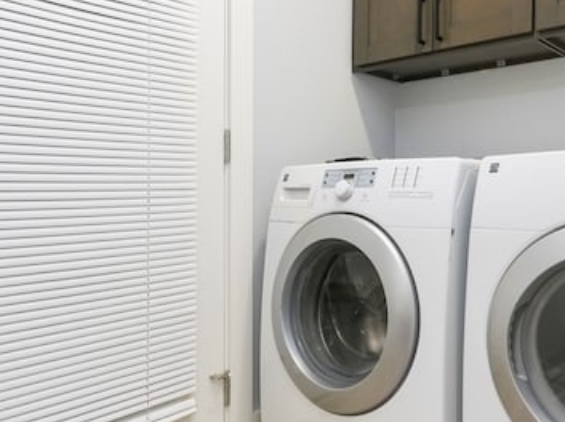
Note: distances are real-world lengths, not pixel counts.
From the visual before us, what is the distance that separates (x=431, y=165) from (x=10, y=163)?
995 millimetres

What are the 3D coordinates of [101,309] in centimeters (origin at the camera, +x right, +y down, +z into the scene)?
(-46, 25, 148)

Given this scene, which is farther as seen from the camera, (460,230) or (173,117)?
(173,117)

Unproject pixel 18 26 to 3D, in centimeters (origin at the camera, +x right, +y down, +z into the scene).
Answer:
(-60, -43, 132)

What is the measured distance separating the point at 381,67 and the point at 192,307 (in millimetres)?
1122

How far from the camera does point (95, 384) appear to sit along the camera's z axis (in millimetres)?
1482

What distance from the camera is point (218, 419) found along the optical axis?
5.76 ft

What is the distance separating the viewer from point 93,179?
4.76 feet

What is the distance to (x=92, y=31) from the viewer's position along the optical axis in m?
1.44

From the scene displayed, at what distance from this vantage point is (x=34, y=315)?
1372 millimetres

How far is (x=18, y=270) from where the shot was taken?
4.40ft

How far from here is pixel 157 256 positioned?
1578mm

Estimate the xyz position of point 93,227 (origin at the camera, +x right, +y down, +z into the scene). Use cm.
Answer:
(-47, 4, 146)

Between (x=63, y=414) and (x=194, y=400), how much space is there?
1.26 feet

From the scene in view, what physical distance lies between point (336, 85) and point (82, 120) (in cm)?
97

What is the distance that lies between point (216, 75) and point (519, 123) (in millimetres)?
1102

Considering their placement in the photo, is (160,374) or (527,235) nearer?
(527,235)

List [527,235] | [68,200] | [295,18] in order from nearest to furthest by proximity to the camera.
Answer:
[527,235], [68,200], [295,18]

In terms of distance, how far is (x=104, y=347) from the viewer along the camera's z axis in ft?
4.90

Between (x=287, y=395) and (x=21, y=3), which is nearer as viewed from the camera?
(x=21, y=3)

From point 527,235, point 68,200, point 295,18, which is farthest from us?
point 295,18

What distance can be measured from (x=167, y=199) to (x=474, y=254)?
2.82 ft

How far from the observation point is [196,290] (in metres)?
1.67
